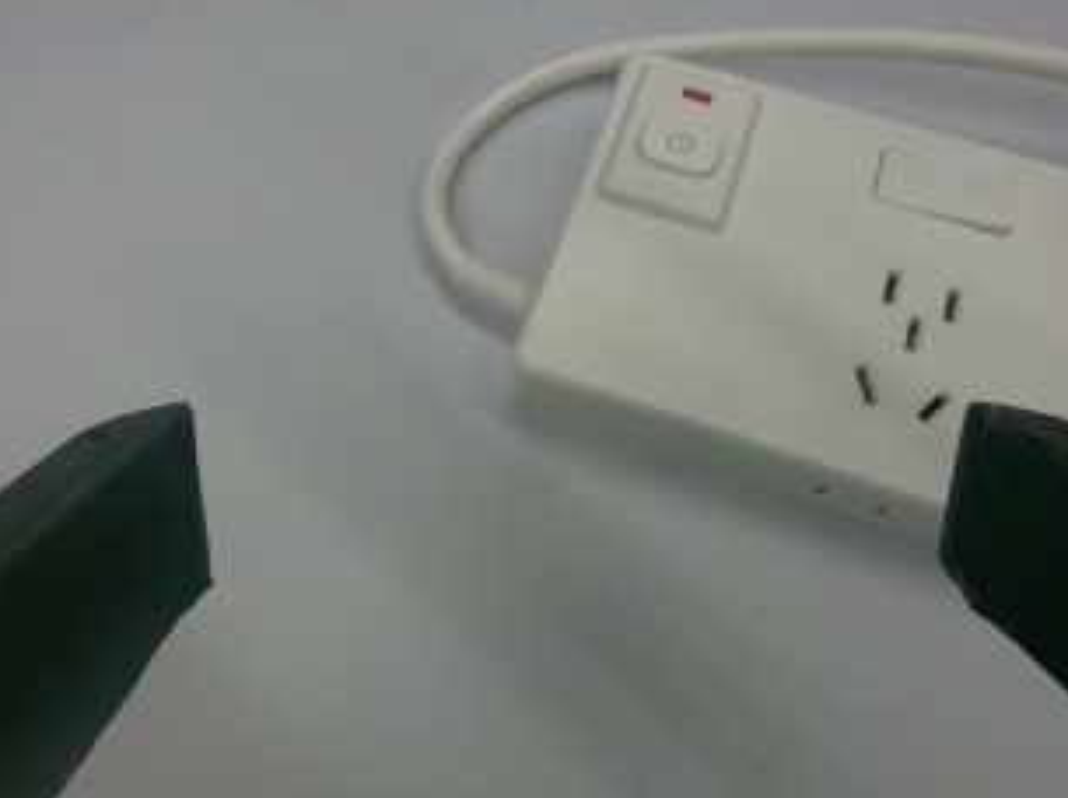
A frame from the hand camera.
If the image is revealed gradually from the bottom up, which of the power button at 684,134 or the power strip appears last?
The power button.

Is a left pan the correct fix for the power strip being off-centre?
No.

